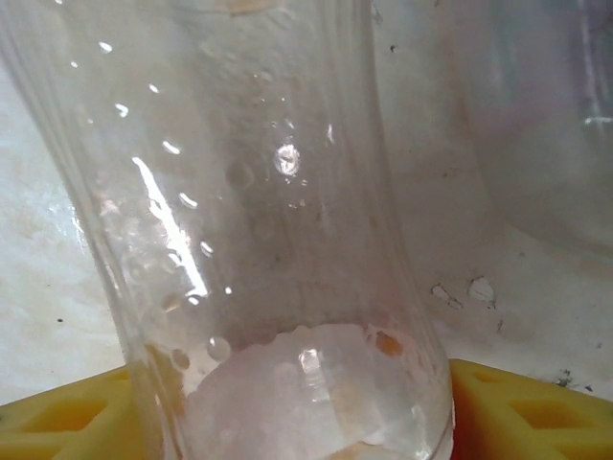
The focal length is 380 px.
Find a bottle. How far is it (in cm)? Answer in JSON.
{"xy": [209, 126], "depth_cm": 9.4}
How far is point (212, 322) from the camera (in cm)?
10.2
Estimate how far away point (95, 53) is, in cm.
9.4
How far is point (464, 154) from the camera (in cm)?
9.5
